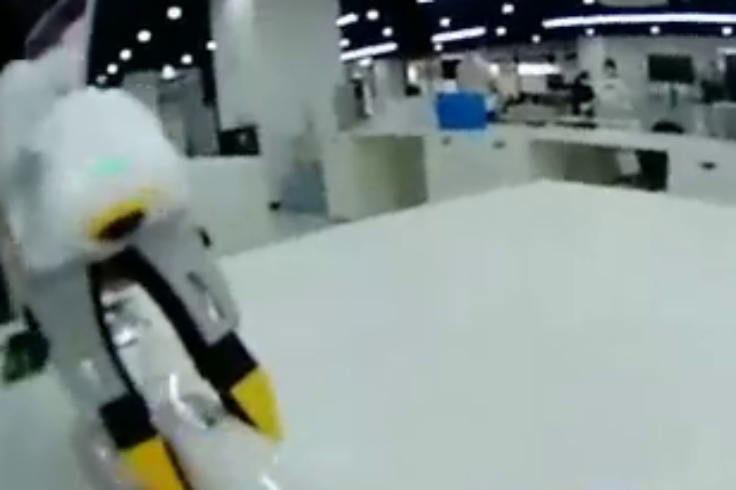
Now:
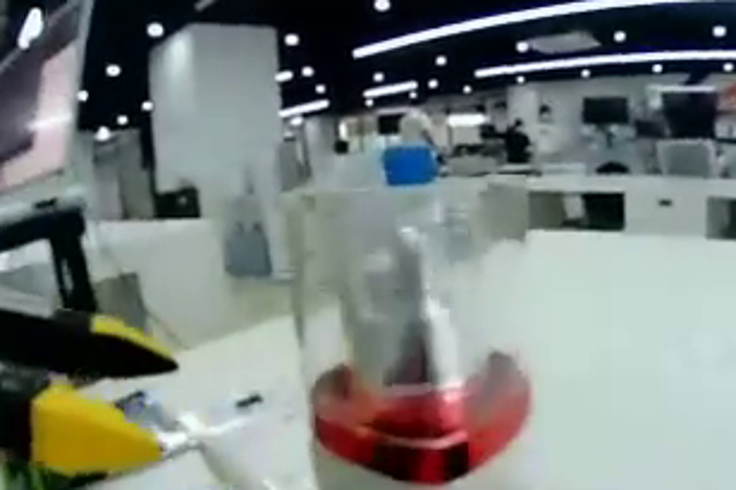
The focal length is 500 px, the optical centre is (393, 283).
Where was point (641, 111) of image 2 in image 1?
[711, 73]
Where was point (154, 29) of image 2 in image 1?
out of view
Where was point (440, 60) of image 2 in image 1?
[507, 8]
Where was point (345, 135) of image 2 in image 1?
[414, 78]
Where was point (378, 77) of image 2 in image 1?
[445, 23]
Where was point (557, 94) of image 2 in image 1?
[624, 49]
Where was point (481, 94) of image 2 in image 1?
[550, 44]
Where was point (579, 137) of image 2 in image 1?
[645, 94]
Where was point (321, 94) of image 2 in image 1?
[388, 37]
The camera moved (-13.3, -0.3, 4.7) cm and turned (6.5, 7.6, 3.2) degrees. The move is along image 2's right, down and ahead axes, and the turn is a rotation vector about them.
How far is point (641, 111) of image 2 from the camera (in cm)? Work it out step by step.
Same point in image 1: (711, 73)
Lens distortion: too large to triangulate
Depth ≈ 468.1 cm
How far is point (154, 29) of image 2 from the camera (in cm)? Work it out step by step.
Same point in image 1: out of view, so can't triangulate
Depth ≈ 415.9 cm
